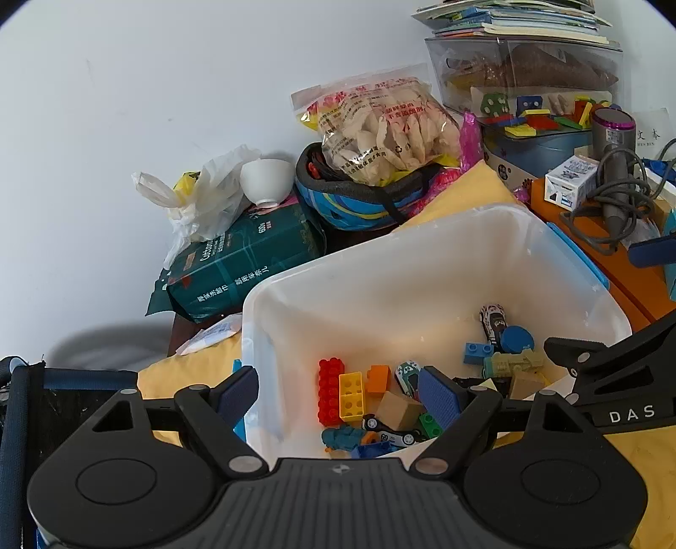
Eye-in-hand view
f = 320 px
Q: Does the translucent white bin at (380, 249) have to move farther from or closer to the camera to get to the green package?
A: Farther
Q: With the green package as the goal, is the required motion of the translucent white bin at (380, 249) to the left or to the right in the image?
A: Left
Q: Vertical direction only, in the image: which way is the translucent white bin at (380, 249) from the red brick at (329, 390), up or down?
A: Up
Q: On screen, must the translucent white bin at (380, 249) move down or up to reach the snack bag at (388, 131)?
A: Up
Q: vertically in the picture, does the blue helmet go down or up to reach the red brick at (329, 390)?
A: Down
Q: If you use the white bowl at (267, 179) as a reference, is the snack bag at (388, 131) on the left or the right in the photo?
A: Right
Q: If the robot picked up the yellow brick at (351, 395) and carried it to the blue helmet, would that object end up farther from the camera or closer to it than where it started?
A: Farther
